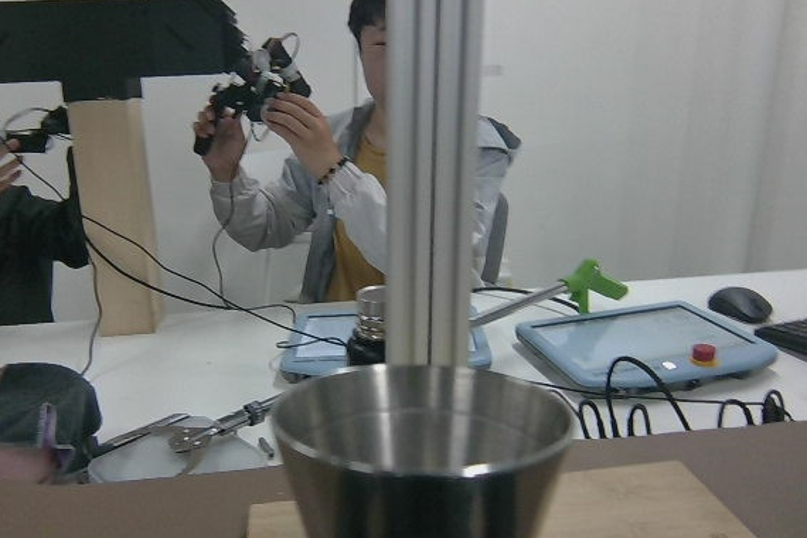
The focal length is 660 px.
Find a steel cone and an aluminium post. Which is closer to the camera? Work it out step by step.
Steel cone: at (419, 489), depth ~ 17.0 cm
Aluminium post: at (431, 139), depth ~ 45.8 cm
Comparison: 17.0 < 45.8
Closer: steel cone
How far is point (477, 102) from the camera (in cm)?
45.5
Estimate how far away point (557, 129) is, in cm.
248.6
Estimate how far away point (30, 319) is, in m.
1.432
